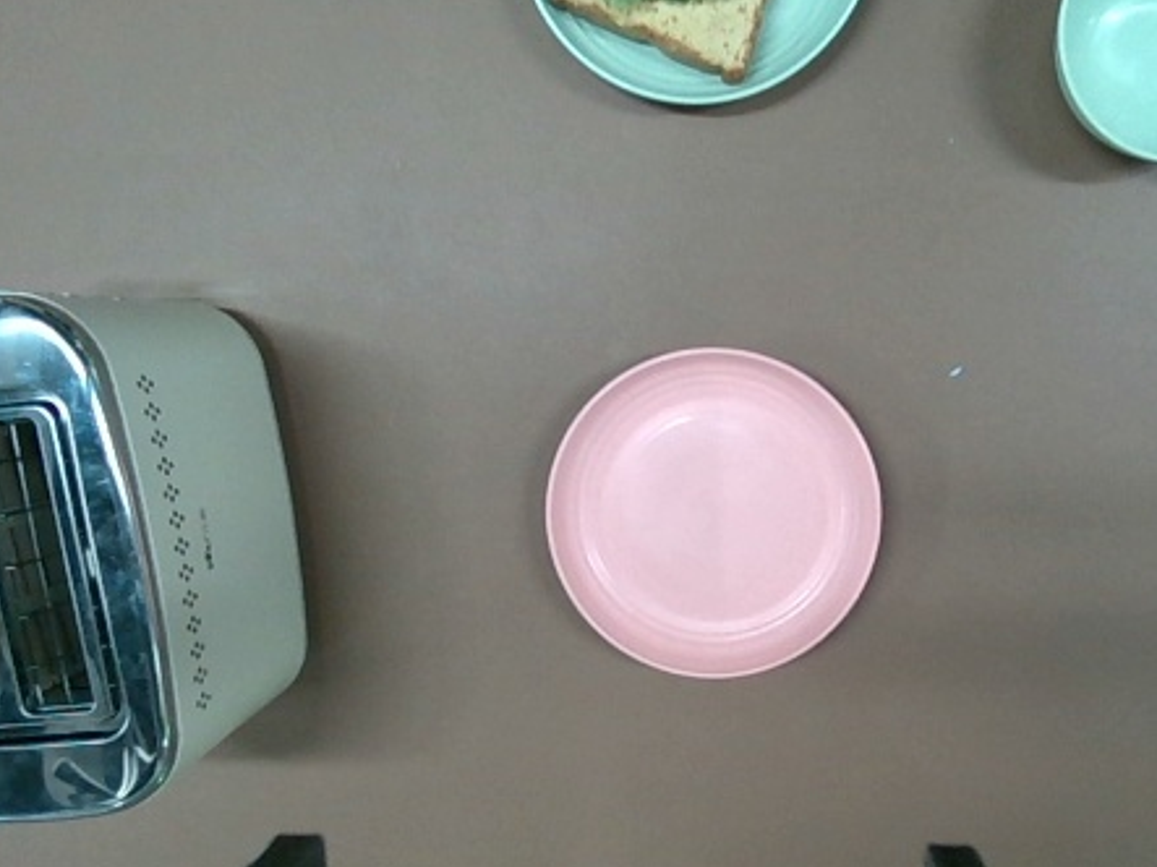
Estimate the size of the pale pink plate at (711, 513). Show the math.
Physical span ≈ 20.2 cm
Edges: (544, 513), (881, 513)
Span in pixels = 881 − 544 = 337 px
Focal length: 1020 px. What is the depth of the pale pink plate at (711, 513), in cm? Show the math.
Depth = focal length × physical span / span in pixels = 1020 × 20.2 / 337 = 61.1 cm
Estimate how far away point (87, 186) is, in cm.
60.3
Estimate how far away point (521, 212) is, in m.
0.597
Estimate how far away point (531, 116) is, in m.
0.587
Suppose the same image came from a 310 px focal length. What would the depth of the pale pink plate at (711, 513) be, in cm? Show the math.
Depth = focal length × physical span / span in pixels = 310 × 20.2 / 337 = 18.6 cm
